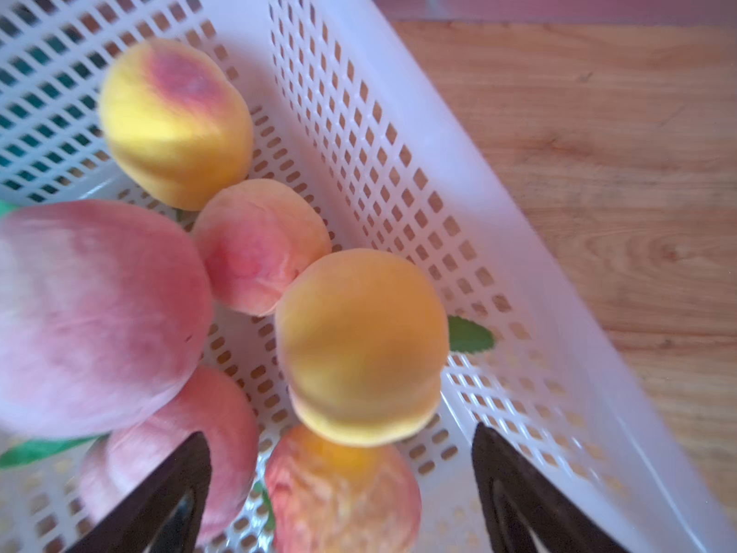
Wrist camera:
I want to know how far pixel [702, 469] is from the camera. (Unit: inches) 7.6
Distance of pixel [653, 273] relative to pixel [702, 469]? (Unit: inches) 4.1
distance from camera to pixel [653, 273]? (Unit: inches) 8.1
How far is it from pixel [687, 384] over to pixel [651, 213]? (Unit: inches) 3.8
